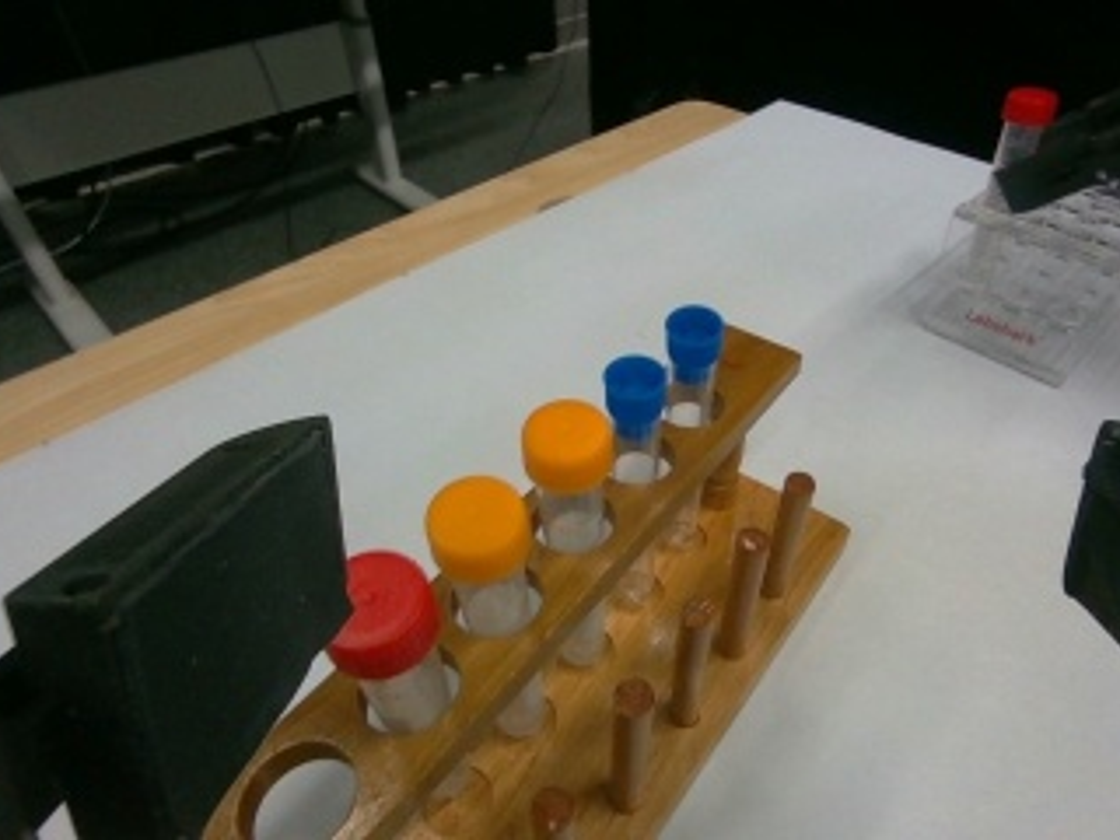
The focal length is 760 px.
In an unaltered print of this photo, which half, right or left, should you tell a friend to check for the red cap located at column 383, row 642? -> left
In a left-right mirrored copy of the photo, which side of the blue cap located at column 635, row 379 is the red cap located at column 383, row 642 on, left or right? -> right
